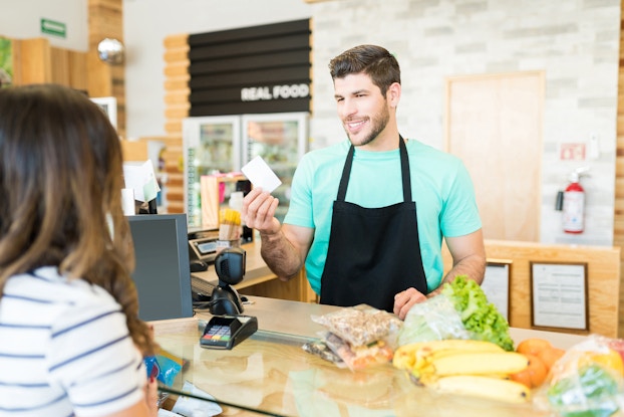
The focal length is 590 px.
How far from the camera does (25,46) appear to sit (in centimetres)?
651

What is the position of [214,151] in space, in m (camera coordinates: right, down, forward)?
(-1.07, -0.62, 6.46)

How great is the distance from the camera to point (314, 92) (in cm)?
561

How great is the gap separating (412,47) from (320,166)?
3.12 meters

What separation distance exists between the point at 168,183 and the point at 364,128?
5.36m

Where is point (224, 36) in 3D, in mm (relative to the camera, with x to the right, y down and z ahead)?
(-981, -1918, 6605)

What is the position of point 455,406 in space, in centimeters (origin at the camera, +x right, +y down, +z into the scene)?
(27, 36, 109)

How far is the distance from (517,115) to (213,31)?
358cm

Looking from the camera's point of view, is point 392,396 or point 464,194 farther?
point 464,194

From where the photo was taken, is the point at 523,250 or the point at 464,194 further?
the point at 523,250

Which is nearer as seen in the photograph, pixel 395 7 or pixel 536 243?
pixel 536 243

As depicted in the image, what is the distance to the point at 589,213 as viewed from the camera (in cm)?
453

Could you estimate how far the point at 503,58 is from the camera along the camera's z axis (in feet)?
15.7

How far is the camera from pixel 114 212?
882 millimetres

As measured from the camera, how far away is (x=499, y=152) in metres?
4.89

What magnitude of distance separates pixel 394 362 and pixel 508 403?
9.7 inches

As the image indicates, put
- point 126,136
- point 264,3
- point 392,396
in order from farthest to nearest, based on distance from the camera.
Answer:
point 126,136 → point 264,3 → point 392,396

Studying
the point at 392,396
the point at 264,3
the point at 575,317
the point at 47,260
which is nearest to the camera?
the point at 47,260

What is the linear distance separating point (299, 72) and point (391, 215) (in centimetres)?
414

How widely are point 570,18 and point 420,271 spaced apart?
131 inches

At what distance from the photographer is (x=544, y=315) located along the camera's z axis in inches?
161

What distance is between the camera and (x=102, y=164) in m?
0.83

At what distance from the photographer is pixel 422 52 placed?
509 centimetres
